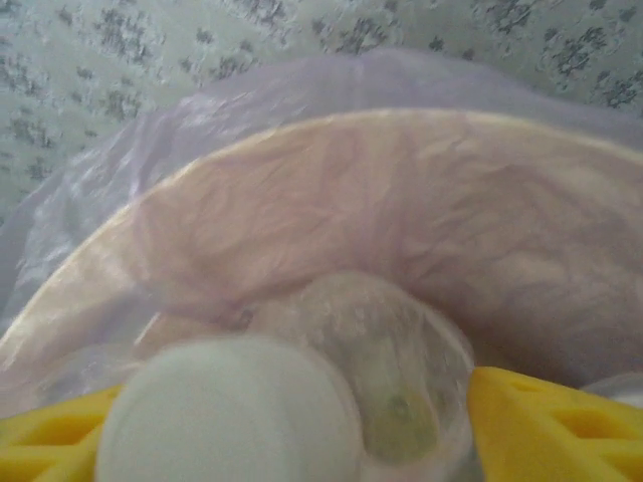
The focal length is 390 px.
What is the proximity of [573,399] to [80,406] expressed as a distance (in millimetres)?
92

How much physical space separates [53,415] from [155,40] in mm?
311

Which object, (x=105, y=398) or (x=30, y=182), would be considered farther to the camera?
(x=30, y=182)

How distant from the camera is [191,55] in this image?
1.045ft

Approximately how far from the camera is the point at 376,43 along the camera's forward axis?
0.313 metres

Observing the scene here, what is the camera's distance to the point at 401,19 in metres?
0.294

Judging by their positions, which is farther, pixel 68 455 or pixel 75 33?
pixel 75 33

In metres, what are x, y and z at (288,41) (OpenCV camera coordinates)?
(-0.027, -0.158, 0.309)

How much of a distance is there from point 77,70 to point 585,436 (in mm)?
404

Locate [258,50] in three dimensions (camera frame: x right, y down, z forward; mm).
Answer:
(-52, -155, 317)

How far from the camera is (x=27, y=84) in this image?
0.340m

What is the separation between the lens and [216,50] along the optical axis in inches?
12.37

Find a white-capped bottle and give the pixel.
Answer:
[233,417]

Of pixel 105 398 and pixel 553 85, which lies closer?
pixel 105 398

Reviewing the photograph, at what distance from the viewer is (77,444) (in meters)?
0.062

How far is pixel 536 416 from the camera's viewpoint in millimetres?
67

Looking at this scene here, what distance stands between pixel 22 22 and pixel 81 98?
78mm

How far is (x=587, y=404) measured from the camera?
0.072 meters
